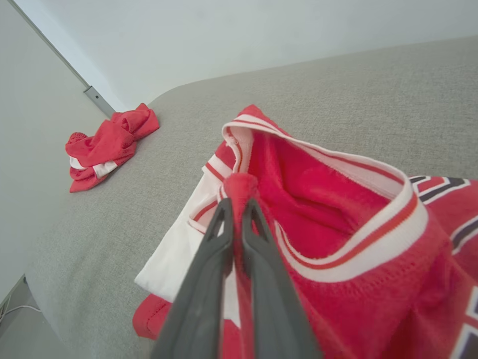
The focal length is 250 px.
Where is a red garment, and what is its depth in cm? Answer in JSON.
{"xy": [101, 151], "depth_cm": 35.4}
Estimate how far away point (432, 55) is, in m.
0.24
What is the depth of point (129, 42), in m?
0.73
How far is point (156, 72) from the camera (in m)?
0.78
